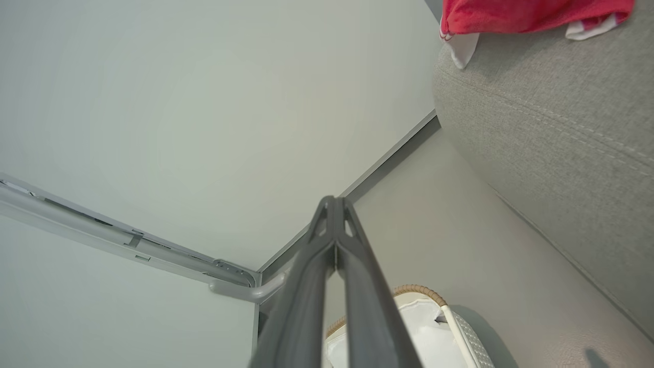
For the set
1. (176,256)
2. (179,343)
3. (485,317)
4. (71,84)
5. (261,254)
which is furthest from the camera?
(261,254)

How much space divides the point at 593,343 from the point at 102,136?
987 mm

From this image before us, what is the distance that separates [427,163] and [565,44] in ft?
1.733

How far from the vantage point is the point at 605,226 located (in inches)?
6.60

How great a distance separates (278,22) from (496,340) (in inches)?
27.99

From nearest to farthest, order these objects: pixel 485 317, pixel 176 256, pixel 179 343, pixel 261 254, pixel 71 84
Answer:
1. pixel 485 317
2. pixel 71 84
3. pixel 179 343
4. pixel 176 256
5. pixel 261 254

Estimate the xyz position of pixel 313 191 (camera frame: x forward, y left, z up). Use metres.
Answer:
(0.774, 0.040, -0.024)

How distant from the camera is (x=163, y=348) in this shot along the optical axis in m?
0.575

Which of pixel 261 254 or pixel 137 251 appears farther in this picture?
pixel 261 254

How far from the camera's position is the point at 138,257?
0.669 meters

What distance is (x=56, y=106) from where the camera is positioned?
0.515 metres

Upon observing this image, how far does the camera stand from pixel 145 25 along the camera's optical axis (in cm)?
47.1

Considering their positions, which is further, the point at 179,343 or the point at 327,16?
the point at 179,343

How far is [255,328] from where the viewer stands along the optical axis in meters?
0.774

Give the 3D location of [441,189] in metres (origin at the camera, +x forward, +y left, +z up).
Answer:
(0.620, -0.285, -0.015)

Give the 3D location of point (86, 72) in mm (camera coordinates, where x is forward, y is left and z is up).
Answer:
(494, 499, 231)

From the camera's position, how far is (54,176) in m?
0.604

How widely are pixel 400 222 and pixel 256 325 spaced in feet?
1.816

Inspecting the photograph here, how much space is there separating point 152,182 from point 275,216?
356 mm

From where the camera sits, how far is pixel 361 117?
657 millimetres

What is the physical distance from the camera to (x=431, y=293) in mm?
362

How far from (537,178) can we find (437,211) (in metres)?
0.402

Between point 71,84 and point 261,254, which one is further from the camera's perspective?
point 261,254
